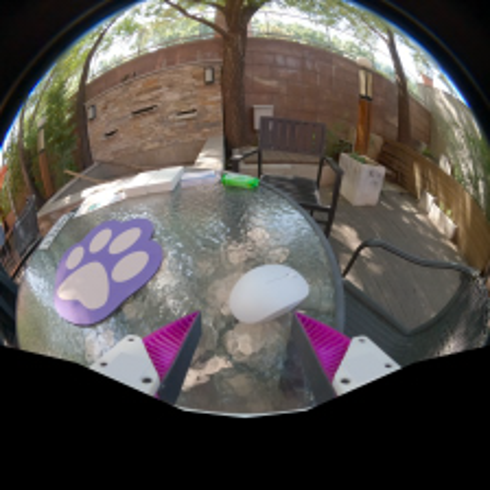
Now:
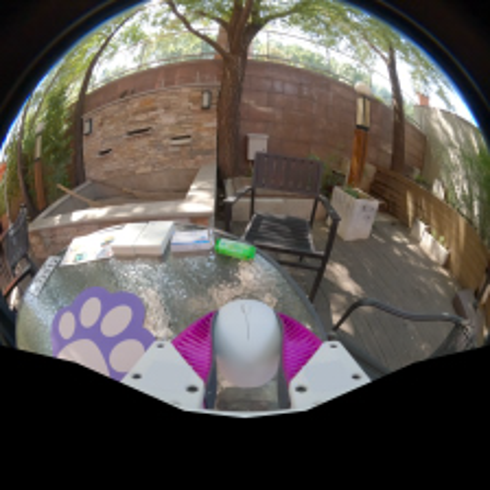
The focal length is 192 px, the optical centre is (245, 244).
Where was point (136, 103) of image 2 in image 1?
[139, 85]
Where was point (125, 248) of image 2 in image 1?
[138, 189]
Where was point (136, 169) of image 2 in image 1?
[143, 146]
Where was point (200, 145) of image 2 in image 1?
[206, 118]
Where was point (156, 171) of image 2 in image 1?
[163, 146]
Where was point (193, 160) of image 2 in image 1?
[200, 133]
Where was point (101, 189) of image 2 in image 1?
[109, 169]
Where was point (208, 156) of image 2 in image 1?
[215, 127]
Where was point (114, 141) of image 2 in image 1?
[120, 122]
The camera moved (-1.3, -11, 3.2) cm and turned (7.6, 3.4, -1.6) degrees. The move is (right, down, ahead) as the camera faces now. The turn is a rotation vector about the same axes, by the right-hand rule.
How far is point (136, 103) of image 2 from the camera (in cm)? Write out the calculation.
Same point in image 1: (139, 85)
Lens distortion: too large to triangulate
Depth by eye: about 201.3 cm
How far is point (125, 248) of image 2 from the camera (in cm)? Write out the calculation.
Same point in image 1: (138, 189)
Lens distortion: too large to triangulate
Depth by eye: about 41.4 cm
